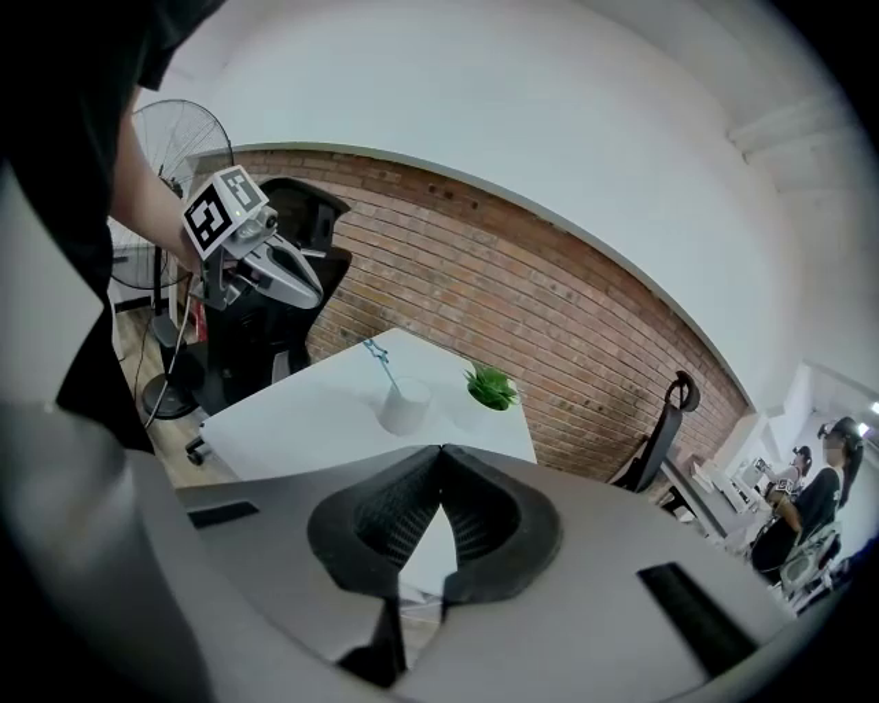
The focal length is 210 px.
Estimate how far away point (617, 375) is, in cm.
89.7
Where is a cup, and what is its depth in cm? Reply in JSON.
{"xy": [401, 416], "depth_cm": 37.7}
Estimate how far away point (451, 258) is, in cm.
85.3
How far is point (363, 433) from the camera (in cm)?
36.3
